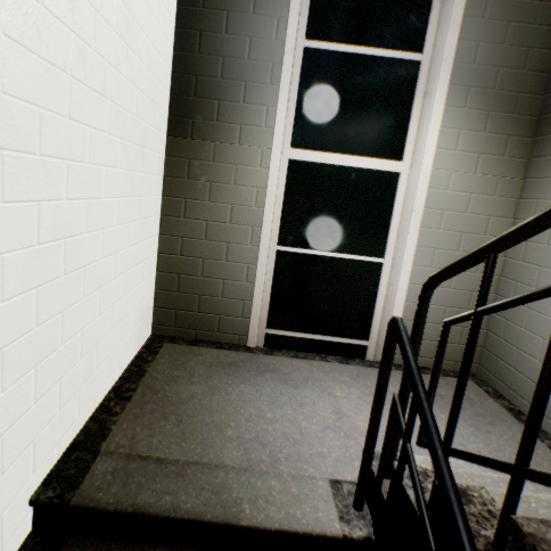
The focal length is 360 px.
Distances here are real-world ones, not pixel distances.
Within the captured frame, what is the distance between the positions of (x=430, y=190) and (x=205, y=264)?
2026mm

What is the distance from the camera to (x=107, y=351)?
223cm

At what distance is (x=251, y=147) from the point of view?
298 cm

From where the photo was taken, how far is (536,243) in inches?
117

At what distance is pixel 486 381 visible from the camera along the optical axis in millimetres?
3401

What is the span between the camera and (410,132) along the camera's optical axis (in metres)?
3.18

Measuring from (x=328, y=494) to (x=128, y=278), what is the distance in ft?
5.70

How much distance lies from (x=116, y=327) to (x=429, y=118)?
289 cm

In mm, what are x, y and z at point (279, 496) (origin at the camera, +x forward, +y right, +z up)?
(1782, 10, -1035)

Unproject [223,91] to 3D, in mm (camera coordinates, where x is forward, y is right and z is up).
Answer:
(2867, -430, 1505)

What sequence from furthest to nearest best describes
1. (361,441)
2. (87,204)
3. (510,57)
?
1. (510,57)
2. (361,441)
3. (87,204)

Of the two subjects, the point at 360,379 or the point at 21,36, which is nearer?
the point at 21,36

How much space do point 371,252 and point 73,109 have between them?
2.69m

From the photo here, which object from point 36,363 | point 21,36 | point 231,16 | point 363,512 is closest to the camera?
point 21,36

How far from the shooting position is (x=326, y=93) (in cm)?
309

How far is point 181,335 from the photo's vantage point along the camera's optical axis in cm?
332

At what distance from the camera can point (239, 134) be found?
2.95m

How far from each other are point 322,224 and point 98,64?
222cm

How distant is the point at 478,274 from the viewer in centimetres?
334

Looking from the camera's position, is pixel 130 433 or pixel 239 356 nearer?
pixel 130 433

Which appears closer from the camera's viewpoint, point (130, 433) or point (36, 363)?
point (36, 363)

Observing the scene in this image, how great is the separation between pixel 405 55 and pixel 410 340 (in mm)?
2677

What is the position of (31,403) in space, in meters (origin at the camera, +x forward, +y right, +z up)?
(1.44, -1.00, -0.52)
